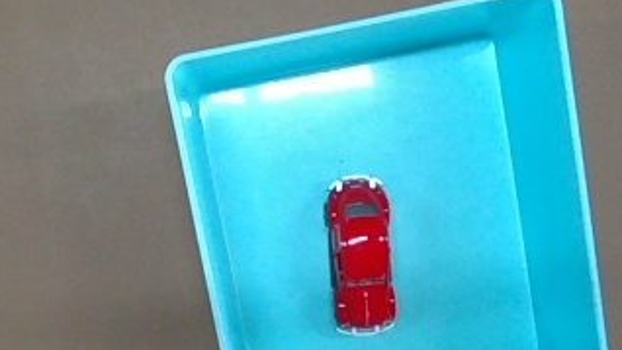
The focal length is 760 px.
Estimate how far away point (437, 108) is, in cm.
55.4
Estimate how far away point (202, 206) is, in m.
0.493
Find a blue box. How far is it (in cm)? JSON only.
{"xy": [570, 276], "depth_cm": 50.0}
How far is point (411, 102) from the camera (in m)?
0.554
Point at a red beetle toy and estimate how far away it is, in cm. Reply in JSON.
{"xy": [362, 255], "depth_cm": 53.0}
